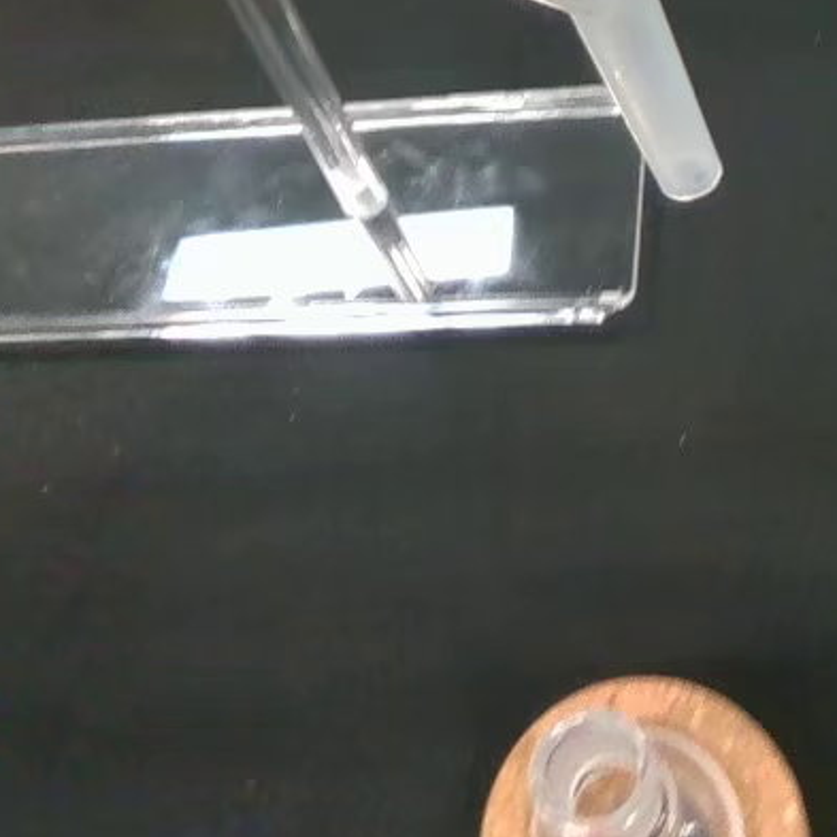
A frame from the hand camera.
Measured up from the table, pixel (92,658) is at 0 mm.
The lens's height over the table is 349 mm.
